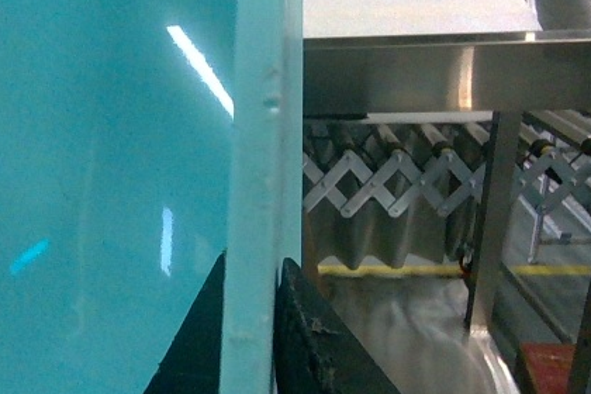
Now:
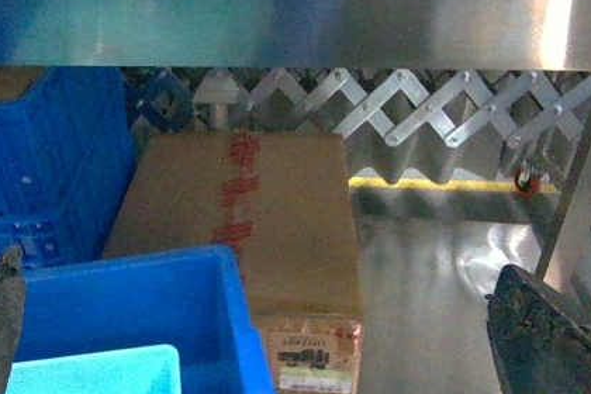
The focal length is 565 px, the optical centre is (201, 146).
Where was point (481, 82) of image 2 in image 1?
[412, 163]
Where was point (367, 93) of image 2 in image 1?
[324, 173]
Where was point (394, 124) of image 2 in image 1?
[347, 199]
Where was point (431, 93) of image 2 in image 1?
[374, 172]
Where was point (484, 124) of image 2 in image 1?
[417, 196]
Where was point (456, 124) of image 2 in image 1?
[396, 197]
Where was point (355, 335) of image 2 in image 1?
hidden
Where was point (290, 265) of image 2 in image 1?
hidden
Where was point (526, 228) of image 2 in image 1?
[459, 280]
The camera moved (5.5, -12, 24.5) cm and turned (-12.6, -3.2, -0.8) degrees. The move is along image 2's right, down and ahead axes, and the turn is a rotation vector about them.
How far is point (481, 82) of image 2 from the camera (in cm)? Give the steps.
In image 1: (412, 163)
Lens distortion: small
With the camera's turn undone = (412, 163) rotated by (12.6, 3.2, 0.8) degrees = (454, 40)
Parallax in y = 40 - 82 = -42 px
Pixels from centre = 40 - 146 = -106 px
Depth = (focal length * move down - pixels from centre * move ahead) / parallax = (565 * (-12) - (-106) * 24.5) / (-42) = (-6780 - (-2597)) / (-42) = -4183 / (-42) = 99.6 cm
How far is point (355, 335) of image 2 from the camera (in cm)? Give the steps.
In image 1: hidden, so can't triangulate
Depth: about 71.6 cm
